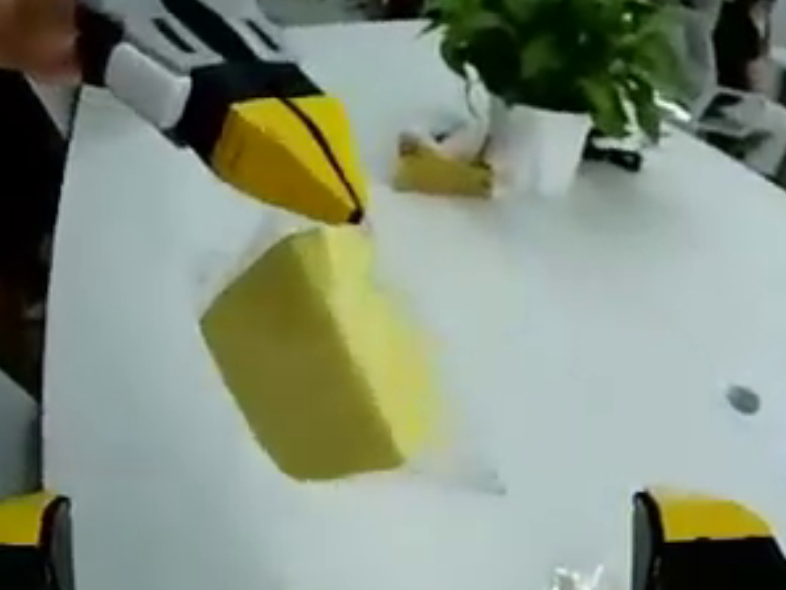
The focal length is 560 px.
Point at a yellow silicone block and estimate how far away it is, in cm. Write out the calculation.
Location: (324, 361)
Endpoints: (266, 251), (380, 469)
Size in the image = √((380 − 266)² + (469 − 251)²) = 246 px
Actual size ≈ 8.7 cm
Distance from the camera = focal length × actual size ÷ size in the image = 560 × 8.7 ÷ 246 = 19.8 cm
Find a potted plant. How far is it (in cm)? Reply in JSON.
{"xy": [575, 56], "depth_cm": 62.9}
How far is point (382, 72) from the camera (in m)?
1.269
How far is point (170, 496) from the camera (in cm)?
36.7
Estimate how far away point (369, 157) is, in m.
0.857
